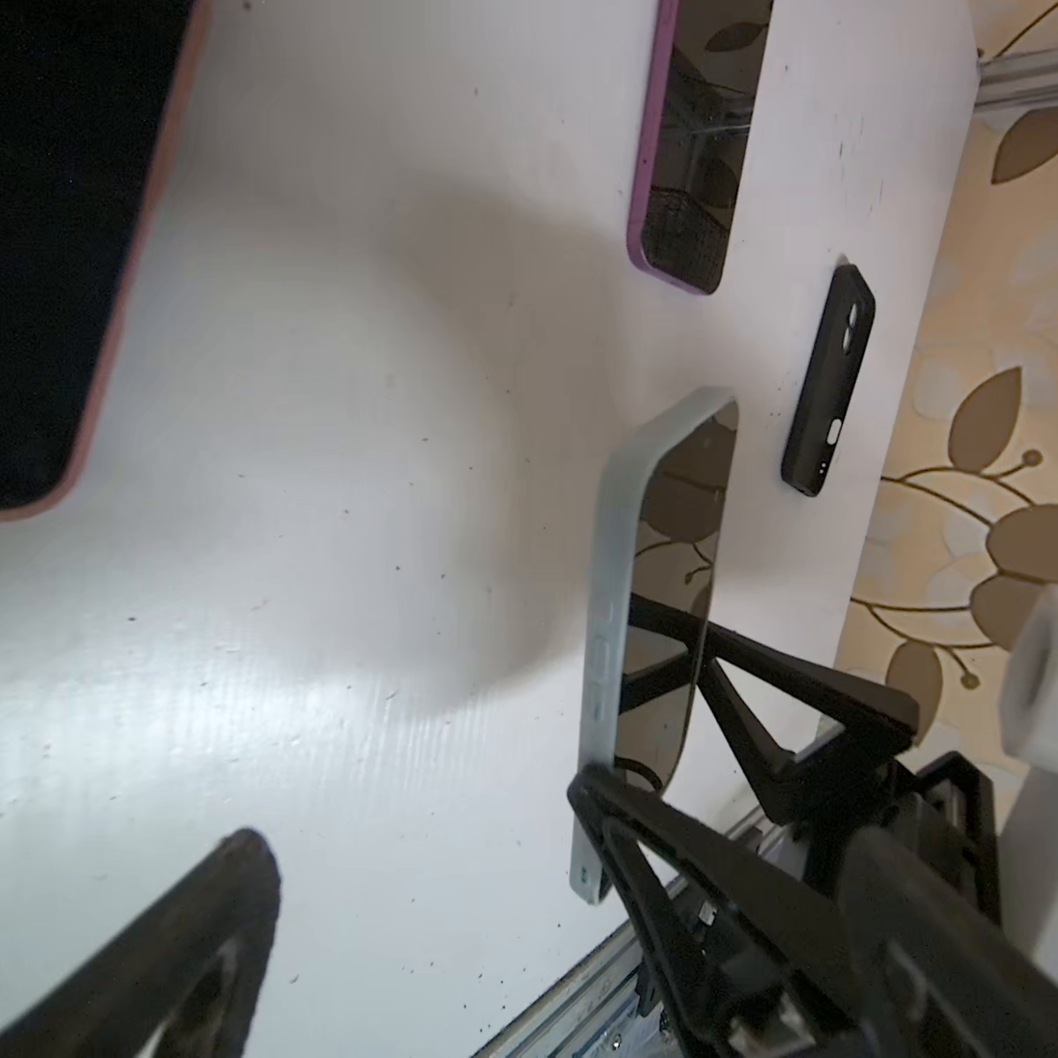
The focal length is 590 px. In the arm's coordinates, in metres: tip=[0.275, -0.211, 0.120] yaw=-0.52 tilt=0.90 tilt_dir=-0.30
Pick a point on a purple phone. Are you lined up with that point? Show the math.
Purple phone: pixel (708, 46)
Going straight down, the gripper lands at: (246, 654)
Error right in the image ≈ 0.199 m
Error up in the image ≈ 0.182 m
Image right, in the arm's axes = (cos(yaw), sin(yaw)) = (cos(-0.52), sin(-0.52)) = (0.868, -0.497)
Image up, in the arm's axes = (-sin(yaw), cos(yaw)) = (0.497, 0.868)
Move = error right × image right + error up × image up = 0.199 × (0.868, -0.497) + 0.182 × (0.497, 0.868) = (0.263, 0.059) m
New position = tip + move = (0.275, -0.211) + (0.263, 0.059) = (0.538, -0.152) m
Length of the move = √(0.263² + 0.059²) = 0.270 m
Lined up (within 0.02 m)? 0.270 ≥ 0.02, so no
